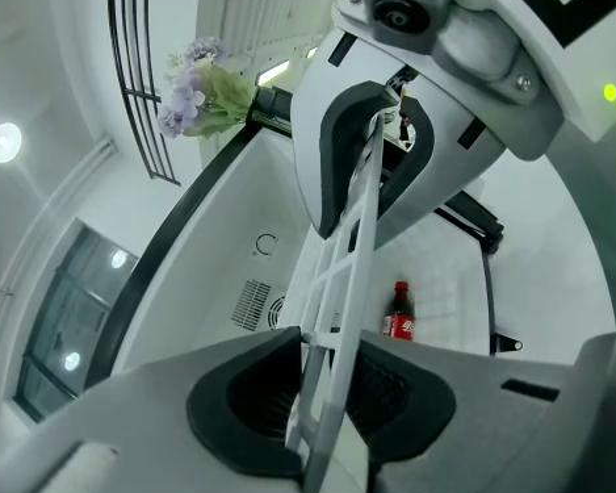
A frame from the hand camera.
- lens-to-red-labelled bottle at <399, 310> distance (metres): 0.378
- lens-to-spot at <315, 208> distance (metres): 0.113
- lens-to-spot at <310, 321> distance (metres): 0.118
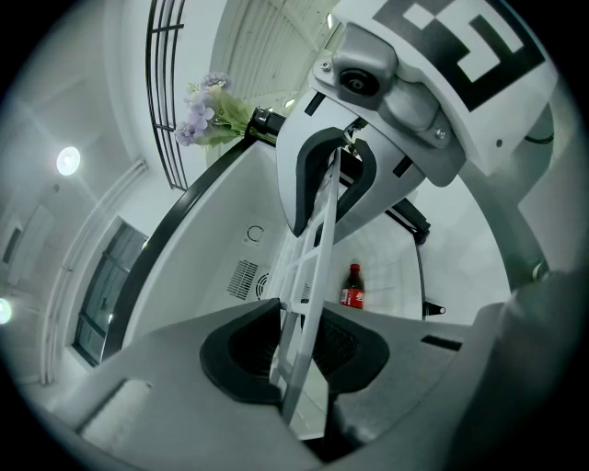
- lens-to-vent grille at <244, 278> distance (metres): 0.312
- lens-to-spot at <227, 121> distance (metres): 0.169
- lens-to-cola bottle at <353, 287> distance (metres): 0.352
